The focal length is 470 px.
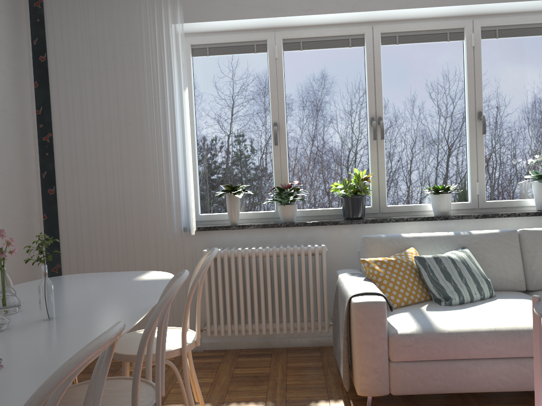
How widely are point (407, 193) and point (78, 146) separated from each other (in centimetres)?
253

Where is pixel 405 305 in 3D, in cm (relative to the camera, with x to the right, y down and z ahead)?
(79, 56, 276)

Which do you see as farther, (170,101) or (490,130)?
(490,130)

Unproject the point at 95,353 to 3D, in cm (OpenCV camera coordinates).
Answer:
(-31, 25, 83)

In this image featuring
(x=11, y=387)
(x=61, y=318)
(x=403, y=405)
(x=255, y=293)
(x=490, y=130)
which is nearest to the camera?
(x=11, y=387)

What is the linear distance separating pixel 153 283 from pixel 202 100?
200 centimetres

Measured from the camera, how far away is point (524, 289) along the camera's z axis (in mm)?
3046

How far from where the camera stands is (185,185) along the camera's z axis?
3.45m

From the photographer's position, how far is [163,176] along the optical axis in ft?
11.3

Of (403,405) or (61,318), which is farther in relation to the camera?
(403,405)

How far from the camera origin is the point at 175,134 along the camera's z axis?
345cm

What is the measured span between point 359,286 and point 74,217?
7.09ft

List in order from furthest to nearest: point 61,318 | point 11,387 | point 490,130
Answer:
point 490,130
point 61,318
point 11,387

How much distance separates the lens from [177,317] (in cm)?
348

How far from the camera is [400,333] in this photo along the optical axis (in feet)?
7.77

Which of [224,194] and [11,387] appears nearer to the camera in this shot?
[11,387]

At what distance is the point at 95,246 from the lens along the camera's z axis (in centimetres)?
350

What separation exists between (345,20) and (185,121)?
4.71 feet

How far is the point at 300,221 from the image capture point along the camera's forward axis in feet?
11.8

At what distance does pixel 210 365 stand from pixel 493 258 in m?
2.02

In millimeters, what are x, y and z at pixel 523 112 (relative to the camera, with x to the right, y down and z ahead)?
(1958, -763, 3636)

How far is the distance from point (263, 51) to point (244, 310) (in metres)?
2.00

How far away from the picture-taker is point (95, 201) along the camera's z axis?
347 centimetres
